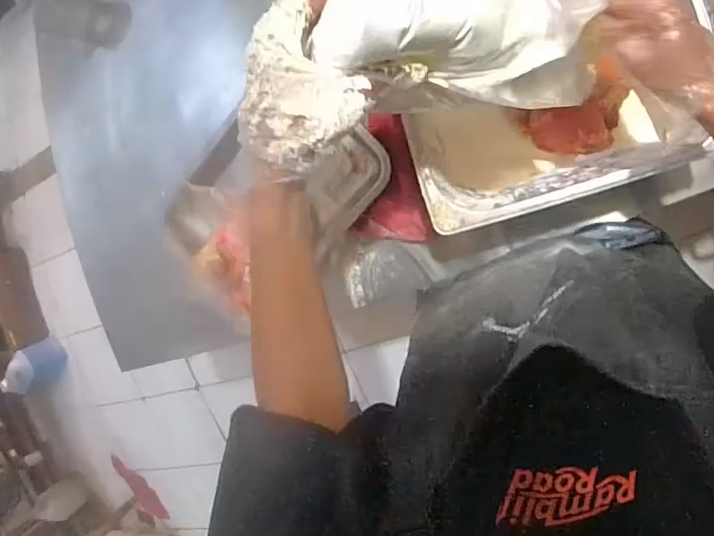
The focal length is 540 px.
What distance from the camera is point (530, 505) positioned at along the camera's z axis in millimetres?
222

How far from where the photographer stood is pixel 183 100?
736mm

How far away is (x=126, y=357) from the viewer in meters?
0.834

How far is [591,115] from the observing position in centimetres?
53.5

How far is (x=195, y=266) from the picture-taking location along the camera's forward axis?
71.3 cm

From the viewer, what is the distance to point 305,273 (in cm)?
40.9

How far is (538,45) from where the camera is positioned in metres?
0.347

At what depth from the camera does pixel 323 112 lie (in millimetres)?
332
